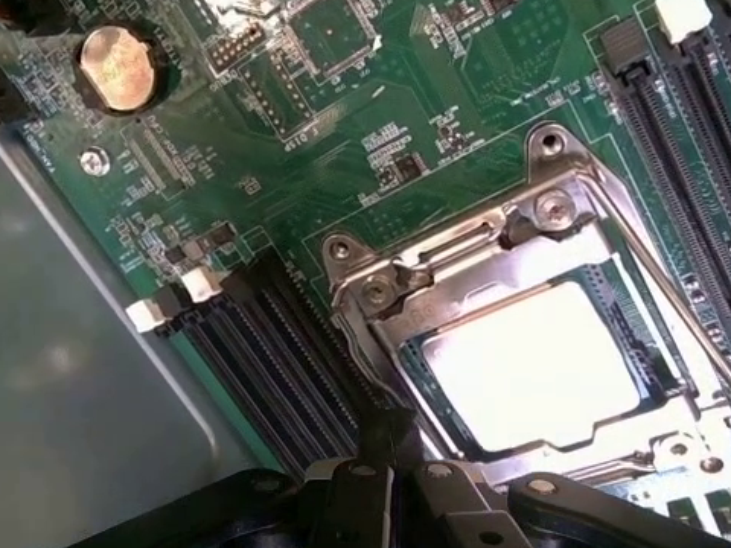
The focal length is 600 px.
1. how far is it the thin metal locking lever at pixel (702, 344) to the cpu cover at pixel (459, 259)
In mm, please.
59mm.
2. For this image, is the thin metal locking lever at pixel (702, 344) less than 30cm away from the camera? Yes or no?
Yes.
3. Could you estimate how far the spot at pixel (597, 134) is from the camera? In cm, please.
12.9cm.
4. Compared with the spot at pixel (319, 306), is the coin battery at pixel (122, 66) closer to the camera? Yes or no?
Yes.
